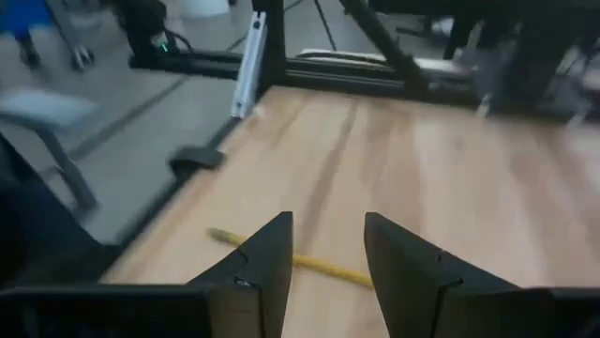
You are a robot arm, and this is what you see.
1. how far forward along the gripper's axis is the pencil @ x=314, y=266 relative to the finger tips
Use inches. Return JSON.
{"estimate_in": 3.9}
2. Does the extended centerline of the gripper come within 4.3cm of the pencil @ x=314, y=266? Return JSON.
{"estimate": false}
